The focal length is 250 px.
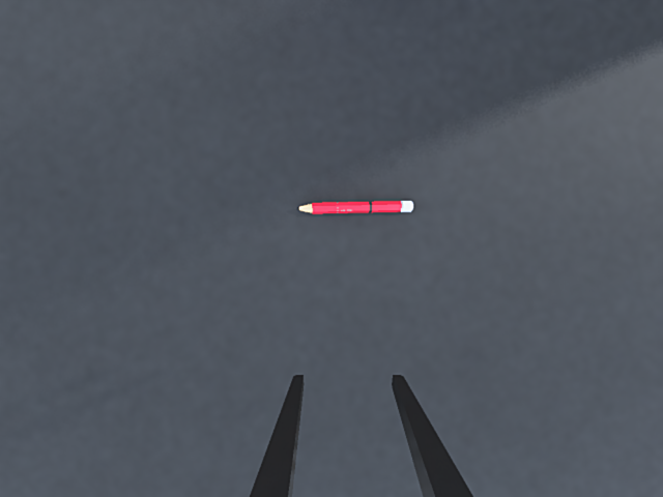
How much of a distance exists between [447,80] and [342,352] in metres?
0.22

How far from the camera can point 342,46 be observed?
15.6 centimetres

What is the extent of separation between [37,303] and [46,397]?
0.10 meters

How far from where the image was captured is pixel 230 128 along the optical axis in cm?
16.8

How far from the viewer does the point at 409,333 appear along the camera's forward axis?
0.22m

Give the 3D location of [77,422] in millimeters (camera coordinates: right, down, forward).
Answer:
(-247, 169, 241)

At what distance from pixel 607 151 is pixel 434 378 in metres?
0.23

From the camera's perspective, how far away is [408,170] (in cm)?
17.9

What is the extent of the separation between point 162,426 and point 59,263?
17.7cm

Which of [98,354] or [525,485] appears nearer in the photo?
[98,354]

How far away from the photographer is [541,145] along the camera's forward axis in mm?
177

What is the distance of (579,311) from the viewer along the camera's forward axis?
8.61 inches

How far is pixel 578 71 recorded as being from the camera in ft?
0.54

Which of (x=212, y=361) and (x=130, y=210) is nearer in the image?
(x=130, y=210)

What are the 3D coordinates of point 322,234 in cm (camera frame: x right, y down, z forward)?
(-0.7, -1.1, 19.2)

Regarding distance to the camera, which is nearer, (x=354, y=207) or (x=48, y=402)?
(x=354, y=207)

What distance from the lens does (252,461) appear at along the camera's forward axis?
263 mm
